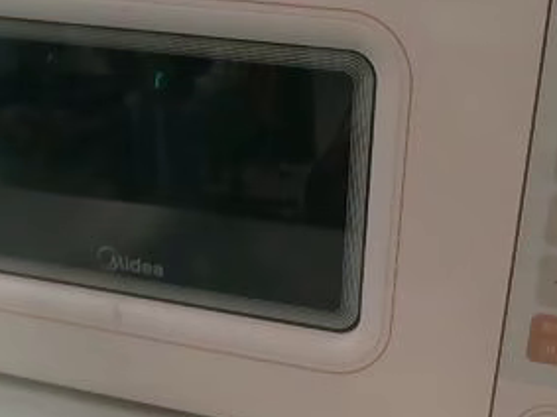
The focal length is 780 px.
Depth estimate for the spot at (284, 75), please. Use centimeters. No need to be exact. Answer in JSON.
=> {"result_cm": 35}
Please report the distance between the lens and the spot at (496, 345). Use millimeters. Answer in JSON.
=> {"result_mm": 361}
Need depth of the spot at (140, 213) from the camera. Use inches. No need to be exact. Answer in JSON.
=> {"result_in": 16}
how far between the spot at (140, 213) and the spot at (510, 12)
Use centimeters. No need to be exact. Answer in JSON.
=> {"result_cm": 21}
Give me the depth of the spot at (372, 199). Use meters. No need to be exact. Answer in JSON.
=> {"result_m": 0.36}
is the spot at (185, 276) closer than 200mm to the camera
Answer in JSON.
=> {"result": false}
